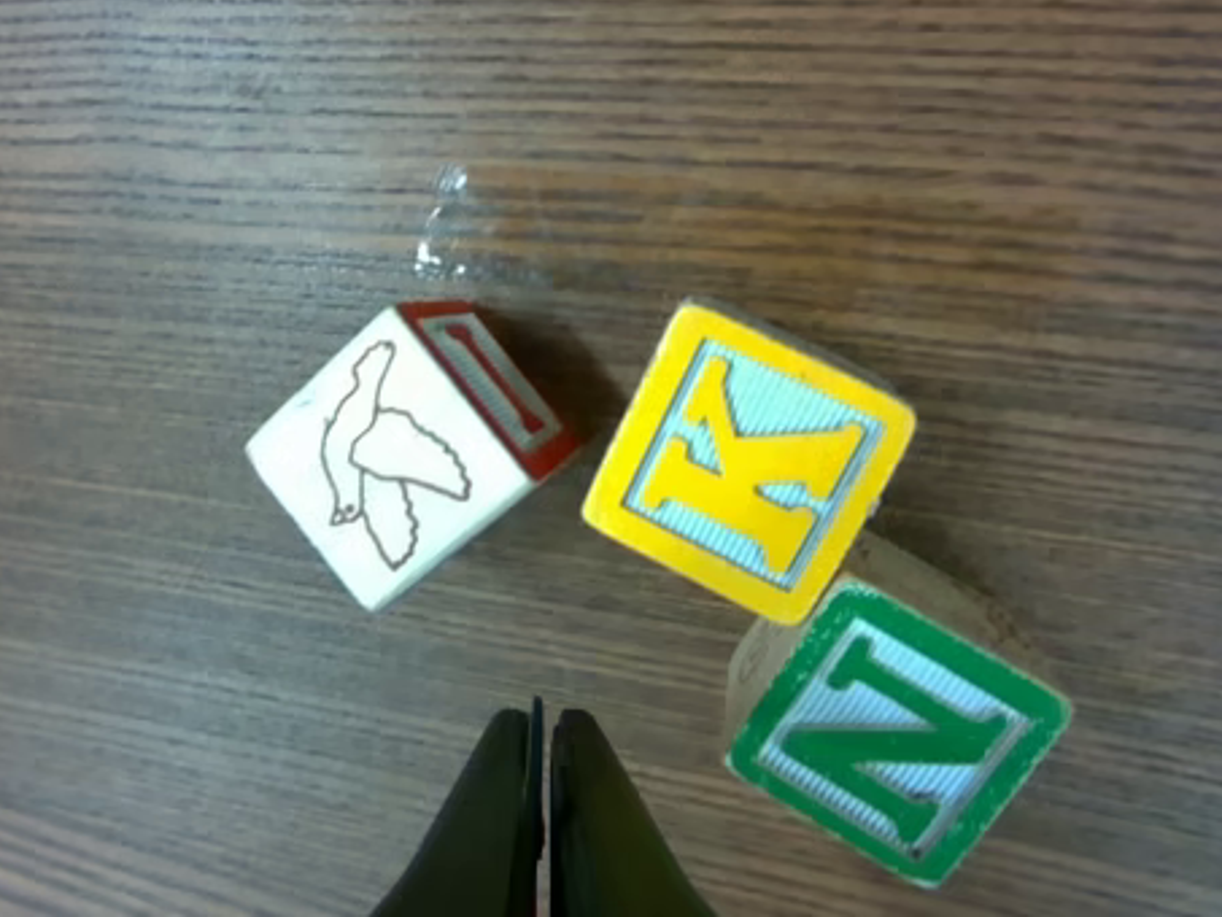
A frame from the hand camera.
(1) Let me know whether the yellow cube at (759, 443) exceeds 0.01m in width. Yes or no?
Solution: yes
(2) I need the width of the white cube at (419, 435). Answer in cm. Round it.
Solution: The width of the white cube at (419, 435) is 4cm.
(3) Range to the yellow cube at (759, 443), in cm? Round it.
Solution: The estimated depth of the yellow cube at (759, 443) from the camera is 10cm.
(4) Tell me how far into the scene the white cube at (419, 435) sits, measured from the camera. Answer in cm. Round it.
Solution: The distance between the lens and the white cube at (419, 435) is 11cm.
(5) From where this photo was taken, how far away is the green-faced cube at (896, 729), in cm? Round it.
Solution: In camera coordinates, the green-faced cube at (896, 729) has a depth of 10cm.
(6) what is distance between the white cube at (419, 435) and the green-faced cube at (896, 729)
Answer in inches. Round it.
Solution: Between the white cube at (419, 435) and the green-faced cube at (896, 729), the distance is 3in.
